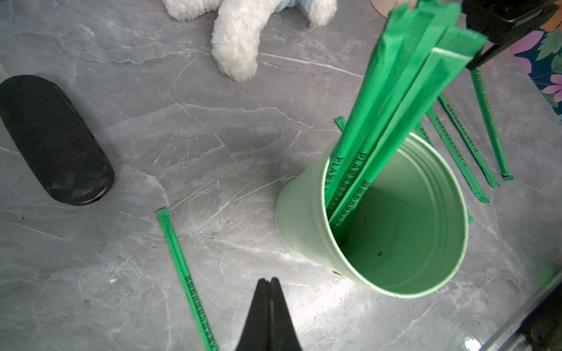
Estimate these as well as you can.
<question>camera to the point at (143, 226) distance pls
A rough figure will do. Tell me briefly.</question>
<answer>I'd estimate 240 mm.</answer>
<question>Please identify which of the point at (197, 319) and the point at (437, 22) is nearest the camera. Tell me briefly.</question>
<answer>The point at (437, 22) sits closer.</answer>
<question>Estimate the camera's range to the point at (60, 37). A rough figure will do. Tell me briefly.</question>
<answer>278 mm.</answer>
<question>i need the depth for the point at (253, 38)
A rough figure will do. Tell me briefly.</question>
<answer>Depth: 262 mm.</answer>
<question>From this vantage point, how far off is the point at (225, 321)? A rough figure will do. Tell me briefly.</question>
<answer>The depth is 230 mm.</answer>
